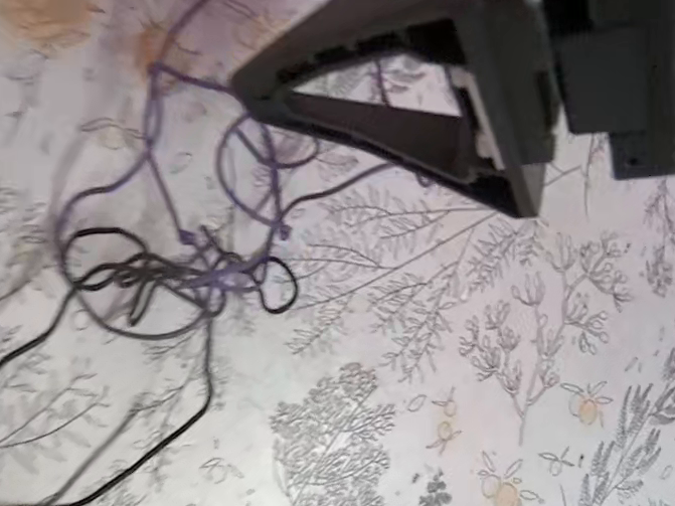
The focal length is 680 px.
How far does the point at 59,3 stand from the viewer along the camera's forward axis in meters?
0.214

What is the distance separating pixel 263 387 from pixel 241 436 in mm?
18

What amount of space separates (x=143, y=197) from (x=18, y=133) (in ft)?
0.134

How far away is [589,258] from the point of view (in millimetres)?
318

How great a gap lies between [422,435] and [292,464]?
58 mm

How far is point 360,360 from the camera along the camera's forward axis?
0.838 ft

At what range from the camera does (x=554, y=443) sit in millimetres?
300

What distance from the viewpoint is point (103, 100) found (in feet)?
0.714

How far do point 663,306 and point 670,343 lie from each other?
1.8 cm

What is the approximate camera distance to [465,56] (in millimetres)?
130

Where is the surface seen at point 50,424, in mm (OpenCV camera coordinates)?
(-91, 50, 199)

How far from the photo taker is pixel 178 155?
228mm

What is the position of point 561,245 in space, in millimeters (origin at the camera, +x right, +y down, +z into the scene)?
(96, 0, 310)

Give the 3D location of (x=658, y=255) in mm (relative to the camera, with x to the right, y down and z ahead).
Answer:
(150, 4, 340)

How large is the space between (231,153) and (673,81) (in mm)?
142

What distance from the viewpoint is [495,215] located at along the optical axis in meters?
0.292

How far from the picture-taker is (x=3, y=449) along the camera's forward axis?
191 millimetres
